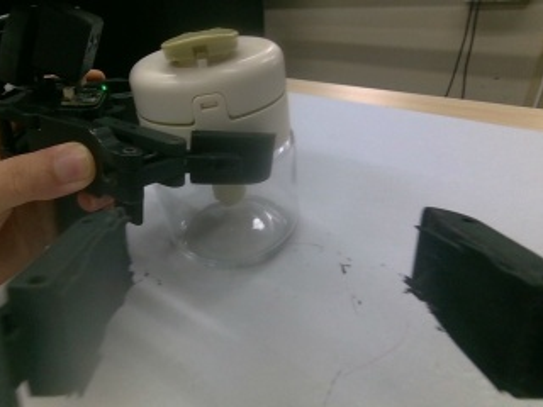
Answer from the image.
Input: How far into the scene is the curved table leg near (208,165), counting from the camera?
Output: The camera can't see the curved table leg from here.
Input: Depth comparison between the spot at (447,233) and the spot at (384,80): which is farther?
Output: the spot at (384,80)
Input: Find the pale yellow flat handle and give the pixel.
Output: (201,43)
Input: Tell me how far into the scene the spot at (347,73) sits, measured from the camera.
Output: About 61.1 inches.
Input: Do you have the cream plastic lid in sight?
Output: yes
